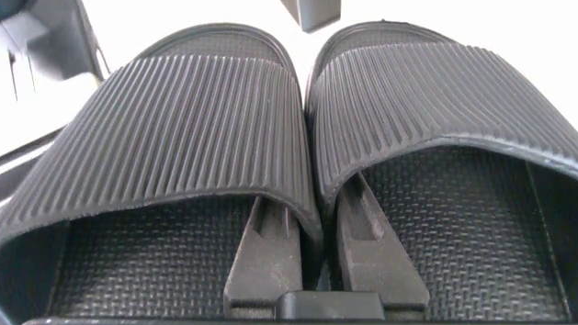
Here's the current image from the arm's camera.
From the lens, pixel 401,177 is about 106 mm away.
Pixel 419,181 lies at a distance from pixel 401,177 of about 7 mm.
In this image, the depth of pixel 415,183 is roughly 106 mm.
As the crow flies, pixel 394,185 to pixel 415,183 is 8 mm.
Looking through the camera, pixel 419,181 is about 107 mm away.
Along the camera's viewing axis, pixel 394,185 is 106 mm out.
